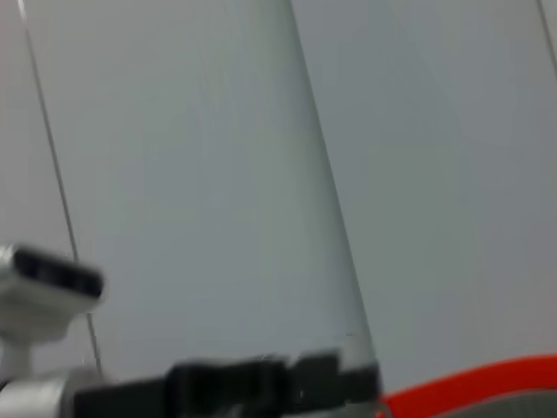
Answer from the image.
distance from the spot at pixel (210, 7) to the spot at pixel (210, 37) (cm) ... 3.4
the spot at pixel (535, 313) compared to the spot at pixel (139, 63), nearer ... spot at pixel (535, 313)
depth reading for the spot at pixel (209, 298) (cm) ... 91.3
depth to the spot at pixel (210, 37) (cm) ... 95.4
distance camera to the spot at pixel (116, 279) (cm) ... 87.9
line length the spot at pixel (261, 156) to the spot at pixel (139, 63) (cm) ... 16.6
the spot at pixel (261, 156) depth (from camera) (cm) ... 95.6
